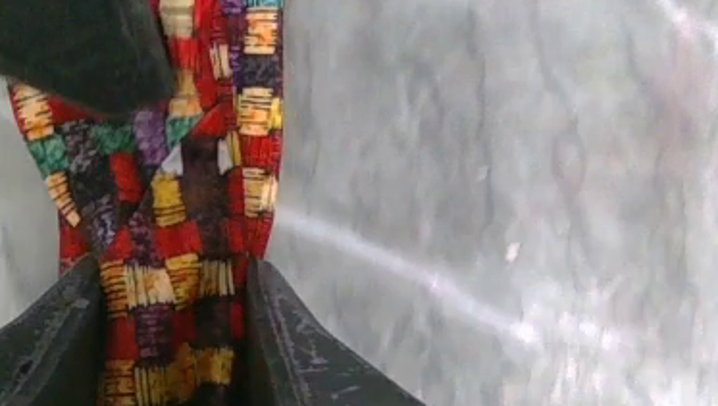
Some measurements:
Query: What's the as-the-crow-flies distance from the spot at pixel (x=674, y=260) to the spot at pixel (x=618, y=154) (inches)?
Result: 0.8
Query: How far off is the spot at pixel (x=89, y=151) from the spot at pixel (x=366, y=189) (inches)?
Result: 2.0
Query: Depth of the spot at pixel (x=89, y=151) from the viewer (inches)?
Result: 5.4
Query: Please report the distance between the lens and the spot at pixel (x=276, y=122). Measure in inches.
Result: 5.9
